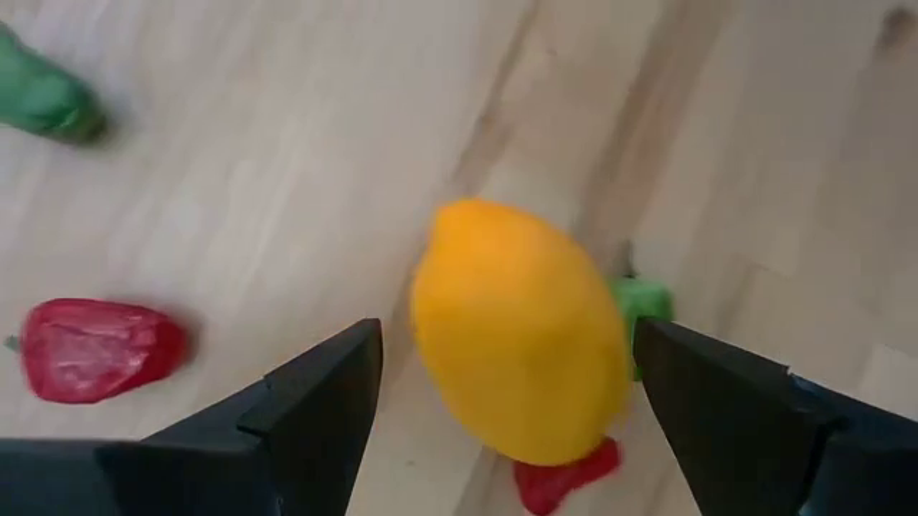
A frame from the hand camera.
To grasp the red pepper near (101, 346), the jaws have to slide left.
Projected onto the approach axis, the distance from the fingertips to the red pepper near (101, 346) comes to 13 mm.
